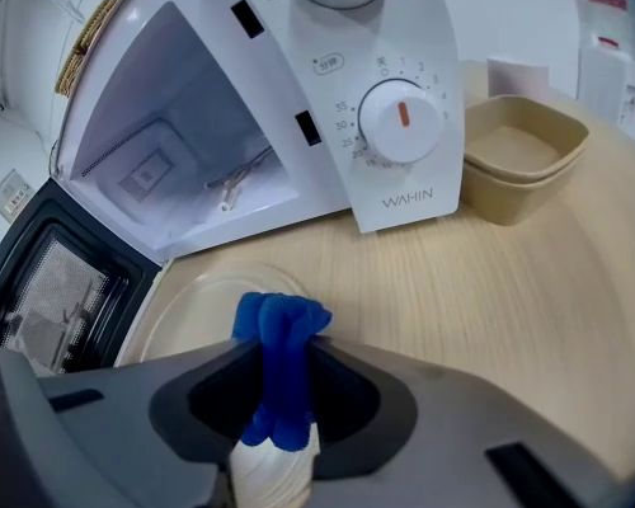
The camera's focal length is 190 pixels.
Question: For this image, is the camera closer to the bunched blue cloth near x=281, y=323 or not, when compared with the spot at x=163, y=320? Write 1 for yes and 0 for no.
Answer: 1

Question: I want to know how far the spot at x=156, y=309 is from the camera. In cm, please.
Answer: 23.4

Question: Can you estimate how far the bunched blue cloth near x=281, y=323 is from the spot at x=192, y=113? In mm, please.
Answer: 462

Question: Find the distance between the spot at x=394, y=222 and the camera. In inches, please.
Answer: 5.9

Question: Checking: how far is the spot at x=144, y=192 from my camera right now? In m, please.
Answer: 0.264

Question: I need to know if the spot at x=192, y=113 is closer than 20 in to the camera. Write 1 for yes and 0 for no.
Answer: 1

